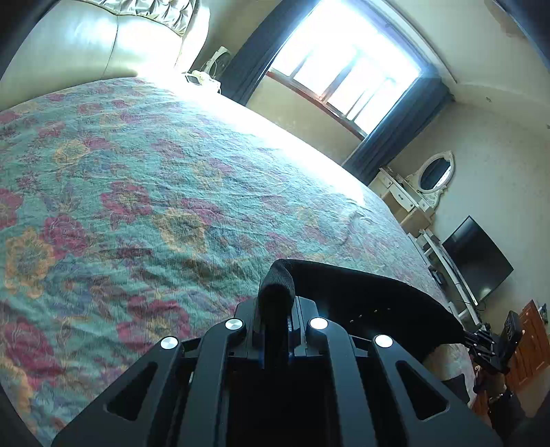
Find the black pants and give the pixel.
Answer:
(361, 299)

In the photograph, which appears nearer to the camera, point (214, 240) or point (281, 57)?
point (214, 240)

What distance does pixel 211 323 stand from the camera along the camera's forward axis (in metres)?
0.213

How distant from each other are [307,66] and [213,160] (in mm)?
2953

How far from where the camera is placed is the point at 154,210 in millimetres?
271

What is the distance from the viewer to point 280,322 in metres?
0.091

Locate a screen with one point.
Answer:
(477, 262)

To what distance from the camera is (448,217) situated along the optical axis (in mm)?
1983

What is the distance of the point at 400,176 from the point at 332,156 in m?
1.155

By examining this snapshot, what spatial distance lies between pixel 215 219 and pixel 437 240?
8.393 ft

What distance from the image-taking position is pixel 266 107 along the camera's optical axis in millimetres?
2607

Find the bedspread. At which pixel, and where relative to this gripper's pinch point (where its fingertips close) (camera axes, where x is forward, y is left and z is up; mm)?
(154,206), offset (145, 181, 70)

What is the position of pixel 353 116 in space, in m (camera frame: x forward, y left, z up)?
(2.795, -1.240, 1.801)

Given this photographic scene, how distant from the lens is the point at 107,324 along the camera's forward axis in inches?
5.38

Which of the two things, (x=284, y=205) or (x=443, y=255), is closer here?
(x=284, y=205)

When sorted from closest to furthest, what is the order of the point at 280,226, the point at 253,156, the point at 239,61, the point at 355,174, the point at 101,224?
the point at 101,224 → the point at 280,226 → the point at 253,156 → the point at 239,61 → the point at 355,174

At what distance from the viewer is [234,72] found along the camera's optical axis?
2100 mm

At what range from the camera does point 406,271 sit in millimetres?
781

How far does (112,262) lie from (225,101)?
48.29 inches

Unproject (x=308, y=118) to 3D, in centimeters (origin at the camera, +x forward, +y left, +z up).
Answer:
(273.8, -48.5, 164.7)
